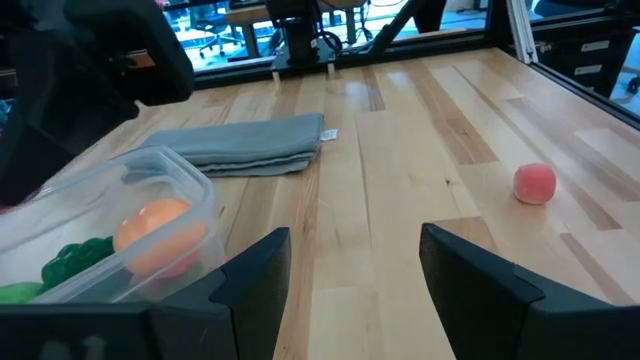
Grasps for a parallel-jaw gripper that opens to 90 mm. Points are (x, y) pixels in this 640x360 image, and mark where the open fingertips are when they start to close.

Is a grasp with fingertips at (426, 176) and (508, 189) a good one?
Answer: No

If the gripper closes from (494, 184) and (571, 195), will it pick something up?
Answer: Yes

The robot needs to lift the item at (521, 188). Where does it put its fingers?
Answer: [[511, 175], [553, 210]]

